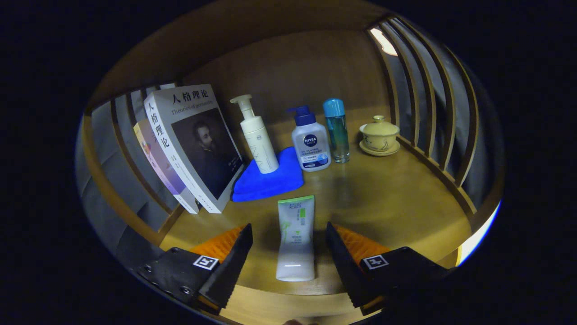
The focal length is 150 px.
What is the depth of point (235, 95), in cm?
30.0
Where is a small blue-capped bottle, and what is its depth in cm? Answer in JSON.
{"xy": [333, 106], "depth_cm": 21.2}
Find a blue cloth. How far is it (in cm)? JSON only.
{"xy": [257, 185], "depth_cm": 25.1}
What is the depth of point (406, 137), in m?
0.260
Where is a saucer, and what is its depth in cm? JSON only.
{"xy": [381, 154], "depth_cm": 24.9}
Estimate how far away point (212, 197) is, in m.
0.224
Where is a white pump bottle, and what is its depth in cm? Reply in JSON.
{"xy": [253, 125], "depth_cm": 24.5}
